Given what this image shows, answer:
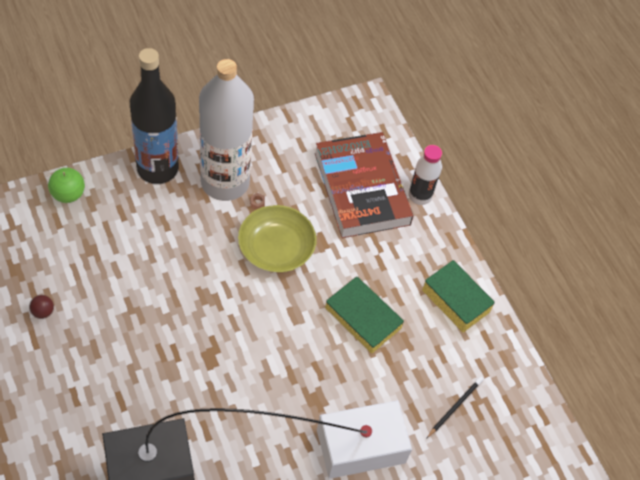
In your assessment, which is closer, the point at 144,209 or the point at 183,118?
the point at 144,209

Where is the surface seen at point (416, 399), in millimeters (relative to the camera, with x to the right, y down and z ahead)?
(156, 258, 1712)

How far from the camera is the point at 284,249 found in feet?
6.01

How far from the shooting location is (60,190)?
1806 mm

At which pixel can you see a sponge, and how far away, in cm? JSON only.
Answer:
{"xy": [364, 314], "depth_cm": 175.4}

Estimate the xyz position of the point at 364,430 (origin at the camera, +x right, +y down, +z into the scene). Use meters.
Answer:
(0.065, 0.279, 1.550)

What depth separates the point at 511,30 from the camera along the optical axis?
11.318 feet

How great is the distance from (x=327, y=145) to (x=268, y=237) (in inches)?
8.34

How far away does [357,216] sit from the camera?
6.062ft

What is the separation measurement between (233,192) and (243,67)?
1.48 m

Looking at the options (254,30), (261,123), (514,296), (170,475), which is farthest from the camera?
(254,30)

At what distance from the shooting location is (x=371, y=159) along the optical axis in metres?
1.91

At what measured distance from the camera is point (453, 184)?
3109mm

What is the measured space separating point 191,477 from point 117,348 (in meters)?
0.33

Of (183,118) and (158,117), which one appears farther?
(183,118)

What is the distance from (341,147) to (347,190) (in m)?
0.09

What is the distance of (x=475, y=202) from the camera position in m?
3.08

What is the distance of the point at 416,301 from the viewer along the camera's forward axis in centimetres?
180.7

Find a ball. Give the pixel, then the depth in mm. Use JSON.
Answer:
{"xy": [41, 306], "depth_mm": 1700}
